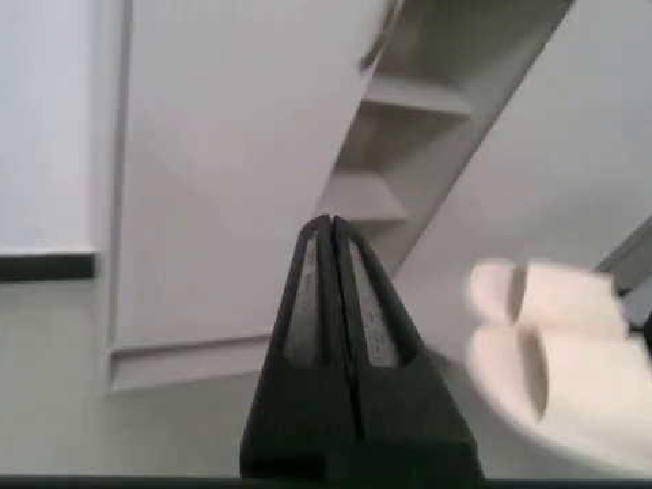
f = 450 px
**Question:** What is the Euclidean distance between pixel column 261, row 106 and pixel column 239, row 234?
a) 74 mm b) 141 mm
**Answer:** b

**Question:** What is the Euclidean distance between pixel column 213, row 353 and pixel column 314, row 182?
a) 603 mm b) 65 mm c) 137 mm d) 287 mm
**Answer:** d

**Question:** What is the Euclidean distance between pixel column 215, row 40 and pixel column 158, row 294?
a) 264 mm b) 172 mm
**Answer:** a

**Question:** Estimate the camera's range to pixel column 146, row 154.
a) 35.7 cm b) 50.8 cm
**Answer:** a

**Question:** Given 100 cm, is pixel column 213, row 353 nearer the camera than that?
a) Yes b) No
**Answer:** a

